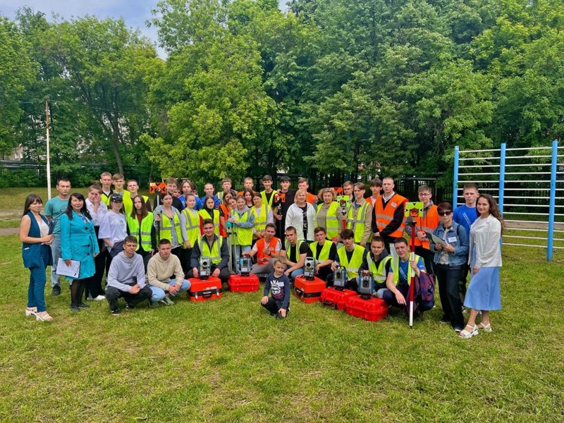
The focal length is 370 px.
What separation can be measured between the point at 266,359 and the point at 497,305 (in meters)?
3.03

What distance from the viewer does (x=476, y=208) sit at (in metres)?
5.11

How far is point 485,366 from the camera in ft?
13.4

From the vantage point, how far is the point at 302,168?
21172 millimetres

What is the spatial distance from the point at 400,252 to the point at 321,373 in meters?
2.14

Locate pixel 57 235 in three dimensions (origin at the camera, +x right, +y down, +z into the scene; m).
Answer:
(-3.81, 0.40, 6.31)

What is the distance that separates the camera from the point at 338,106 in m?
16.2

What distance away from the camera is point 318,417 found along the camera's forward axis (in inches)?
131

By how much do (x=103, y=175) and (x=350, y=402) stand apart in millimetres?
5892

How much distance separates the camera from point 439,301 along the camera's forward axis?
6281 mm

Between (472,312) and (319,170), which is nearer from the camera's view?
(472,312)

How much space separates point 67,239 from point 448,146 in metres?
14.1

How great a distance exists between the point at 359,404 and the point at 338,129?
13497 millimetres

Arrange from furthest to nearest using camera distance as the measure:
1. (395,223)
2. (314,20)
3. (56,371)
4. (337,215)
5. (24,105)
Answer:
1. (24,105)
2. (314,20)
3. (337,215)
4. (395,223)
5. (56,371)

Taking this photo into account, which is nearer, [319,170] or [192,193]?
[192,193]

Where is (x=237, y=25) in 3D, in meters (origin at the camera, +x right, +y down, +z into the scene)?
(-2.65, -11.18, 22.38)

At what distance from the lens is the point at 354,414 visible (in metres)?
3.34

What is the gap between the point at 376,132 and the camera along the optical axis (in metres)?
16.1

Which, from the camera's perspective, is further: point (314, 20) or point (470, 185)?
point (314, 20)

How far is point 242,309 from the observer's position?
590 centimetres

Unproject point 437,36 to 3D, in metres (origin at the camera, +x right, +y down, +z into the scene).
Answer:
(6.60, -7.44, 15.79)

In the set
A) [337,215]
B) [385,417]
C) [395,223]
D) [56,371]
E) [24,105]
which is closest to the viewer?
[385,417]

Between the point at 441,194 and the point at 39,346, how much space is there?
16503mm
